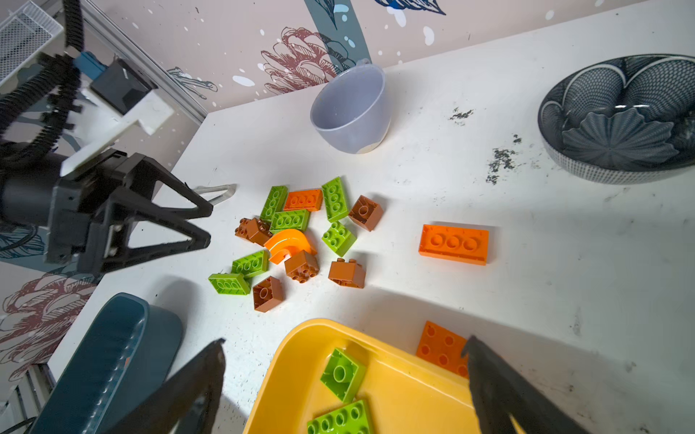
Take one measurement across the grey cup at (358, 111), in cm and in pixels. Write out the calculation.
True span ≈ 12.3 cm
Endpoints: (333, 79), (382, 140)
Span in the image = √((382 − 333)² + (140 − 79)²) = 78 px
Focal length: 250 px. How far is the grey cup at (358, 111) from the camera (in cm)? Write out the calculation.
Depth = focal length × true span ÷ span in the image = 250 × 12.3 ÷ 78 = 39.4 cm
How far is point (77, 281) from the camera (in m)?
0.617
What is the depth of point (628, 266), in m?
0.194
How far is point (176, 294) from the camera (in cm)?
44.0
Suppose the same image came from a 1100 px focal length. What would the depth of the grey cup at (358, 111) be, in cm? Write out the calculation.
Depth = focal length × true span ÷ span in the image = 1100 × 12.3 ÷ 78 = 173.5 cm
